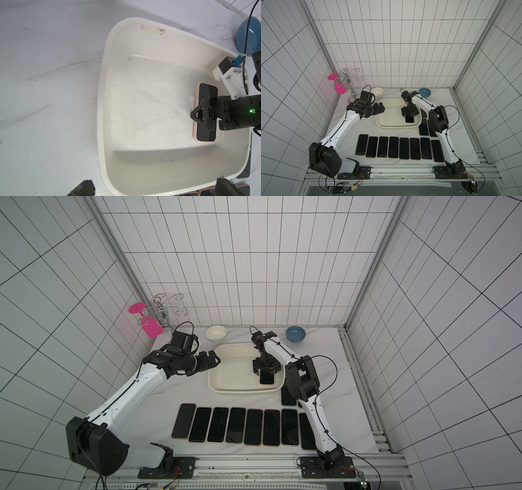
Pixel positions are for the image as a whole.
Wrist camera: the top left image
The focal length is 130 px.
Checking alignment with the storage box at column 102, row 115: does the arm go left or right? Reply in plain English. Left.
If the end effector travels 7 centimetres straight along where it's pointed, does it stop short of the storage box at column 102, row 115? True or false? True
